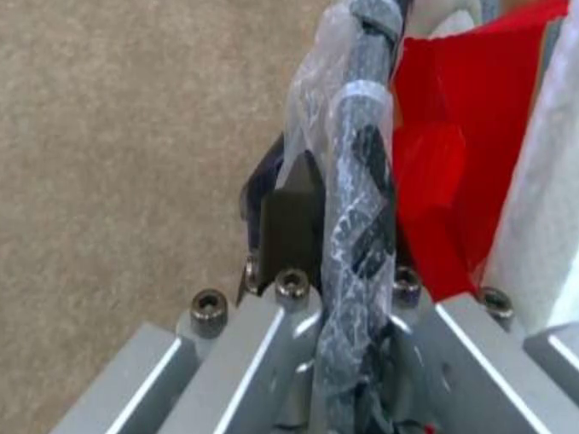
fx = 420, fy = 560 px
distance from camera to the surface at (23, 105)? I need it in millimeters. 414 mm.
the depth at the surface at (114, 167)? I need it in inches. It's about 17 in away.
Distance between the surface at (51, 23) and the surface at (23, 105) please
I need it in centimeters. roughly 8 cm
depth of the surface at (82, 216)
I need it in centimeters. Roughly 41 cm.
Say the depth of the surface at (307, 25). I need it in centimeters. Estimated at 51 cm.
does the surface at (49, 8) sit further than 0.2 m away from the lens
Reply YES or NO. YES
